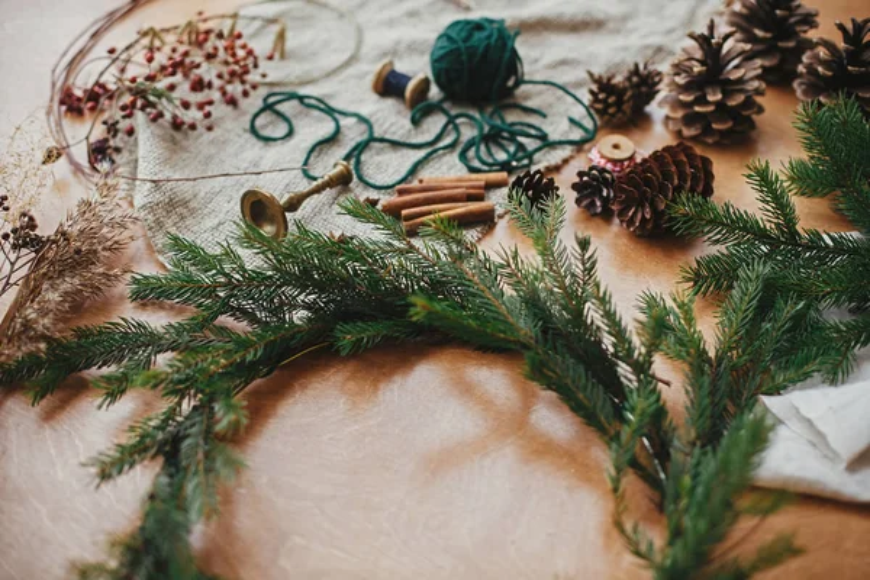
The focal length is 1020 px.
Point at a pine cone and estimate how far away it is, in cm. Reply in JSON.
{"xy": [712, 89], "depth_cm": 80.5}
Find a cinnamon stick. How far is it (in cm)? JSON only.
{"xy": [429, 199], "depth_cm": 76.8}
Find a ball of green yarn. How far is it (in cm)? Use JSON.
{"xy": [476, 61], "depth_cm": 84.7}
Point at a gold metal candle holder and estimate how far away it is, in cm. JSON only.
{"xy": [279, 210], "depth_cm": 73.4}
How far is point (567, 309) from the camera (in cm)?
61.6
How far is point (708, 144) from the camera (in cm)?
81.9
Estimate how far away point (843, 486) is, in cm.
58.5
